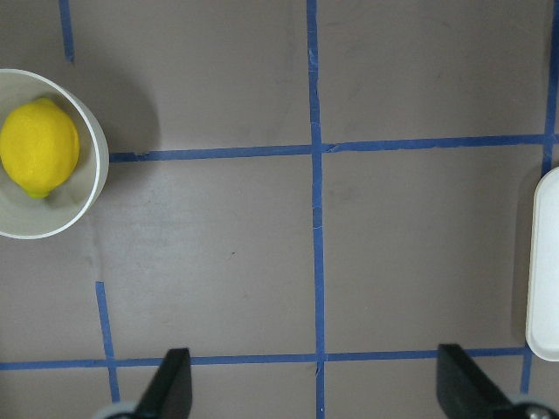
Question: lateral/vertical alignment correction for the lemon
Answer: 22.9 cm left, then 9.1 cm up

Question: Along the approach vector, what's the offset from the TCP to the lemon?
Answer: about 21.3 cm

